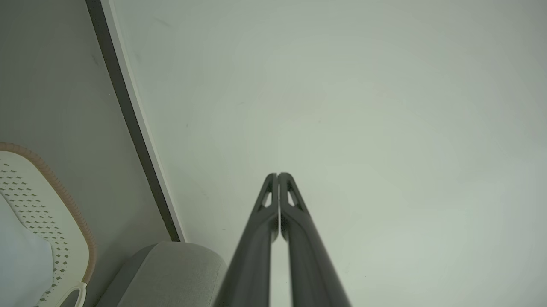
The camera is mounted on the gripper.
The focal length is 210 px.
The point at x=271, y=95 from the point at x=104, y=243, distance in inches? Return JSON. Answer: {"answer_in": 25.8}
From this vantage point, how far off is the point at x=477, y=107 in inches? Return JSON. Answer: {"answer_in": 23.5}
How far does the camera sit from the point at x=104, y=243 in inches? Return JSON. Answer: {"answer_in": 23.4}
Using depth, how far is the point at x=480, y=144 from the point at x=404, y=279 in inches? Return JSON. Answer: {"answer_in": 30.5}
what is distance of the point at x=95, y=173 to the camera
Measure in inches. Return JSON. Answer: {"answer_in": 22.0}
